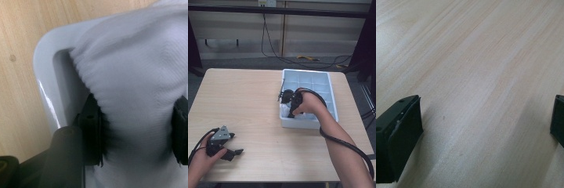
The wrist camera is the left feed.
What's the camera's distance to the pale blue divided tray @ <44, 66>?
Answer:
About 7.7 cm.
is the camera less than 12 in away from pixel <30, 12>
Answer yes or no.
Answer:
Yes.
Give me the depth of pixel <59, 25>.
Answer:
About 15.2 cm.
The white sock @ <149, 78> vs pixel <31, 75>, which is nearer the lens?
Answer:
The white sock @ <149, 78>.
